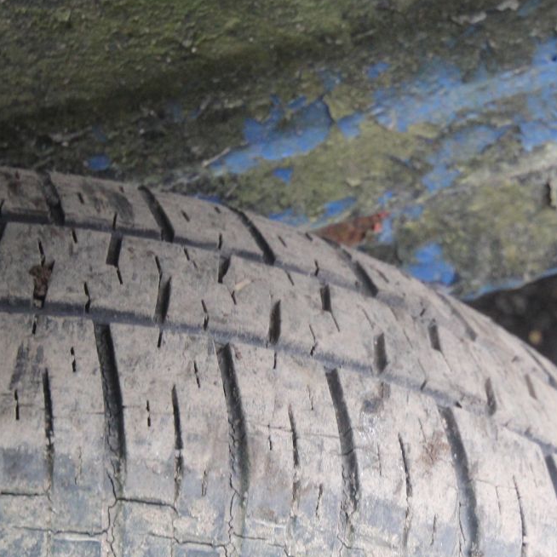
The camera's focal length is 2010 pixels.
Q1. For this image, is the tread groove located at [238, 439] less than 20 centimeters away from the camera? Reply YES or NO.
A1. NO

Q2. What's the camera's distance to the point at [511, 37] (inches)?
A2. Close to 17.7 inches.

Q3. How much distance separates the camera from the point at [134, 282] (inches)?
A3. I'd say 15.3 inches.

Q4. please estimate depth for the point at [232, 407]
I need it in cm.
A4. That's 37.6 centimeters.

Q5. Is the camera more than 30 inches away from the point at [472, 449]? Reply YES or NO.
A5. NO

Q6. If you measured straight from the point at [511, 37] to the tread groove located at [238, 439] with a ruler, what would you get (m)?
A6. Estimated: 0.127 meters.

